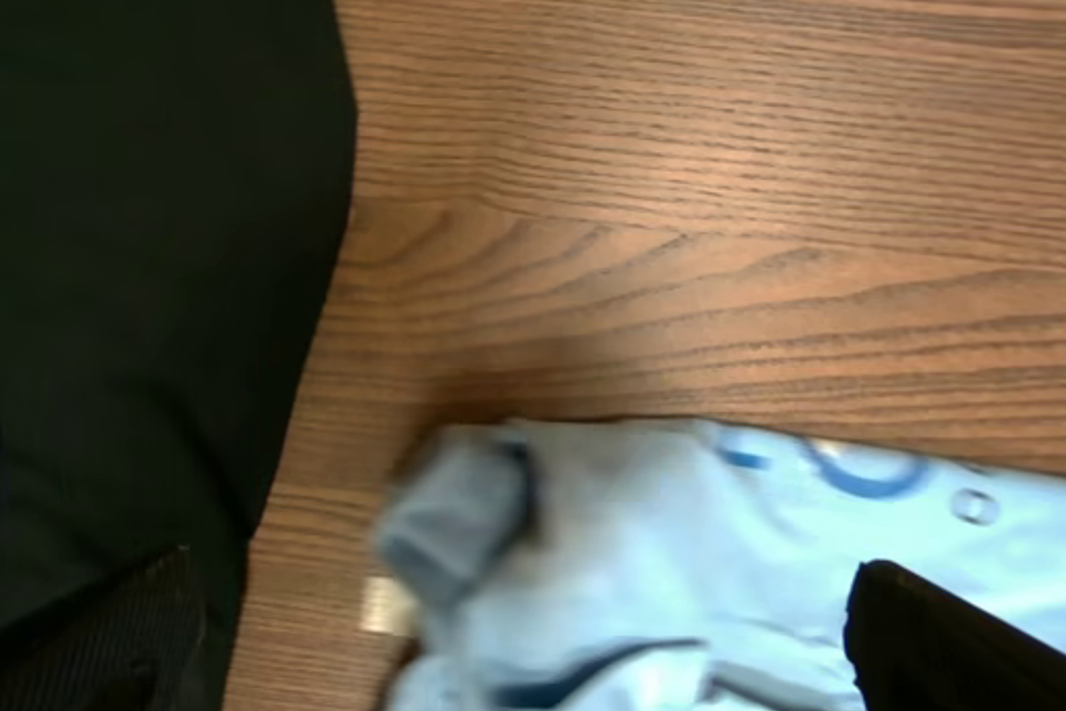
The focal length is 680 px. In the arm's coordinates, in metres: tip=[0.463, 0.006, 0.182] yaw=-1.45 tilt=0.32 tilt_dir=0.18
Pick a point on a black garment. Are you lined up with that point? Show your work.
Black garment: pixel (105, 109)
Spot straight below the gripper: (537, 364)
Error right in the picture ≈ -0.167 m
Error up in the picture ≈ 0.099 m
Picture right, in the arm's axes = (cos(yaw), sin(yaw)) = (cos(-1.45), sin(-1.45)) = (0.121, -0.993)
Picture up, in the arm's axes = (-sin(yaw), cos(yaw)) = (0.993, 0.121)
Move = error right × picture right + error up × picture up = -0.167 × (0.121, -0.993) + 0.099 × (0.993, 0.121) = (0.078, 0.178) m
Goal = tip + move = (0.463, 0.006) + (0.078, 0.178) = (0.541, 0.184) m
Distance to move = √(0.078² + 0.178²) = 0.194 m
Lined up (within 0.02 m)? 0.194 ≥ 0.02, so no
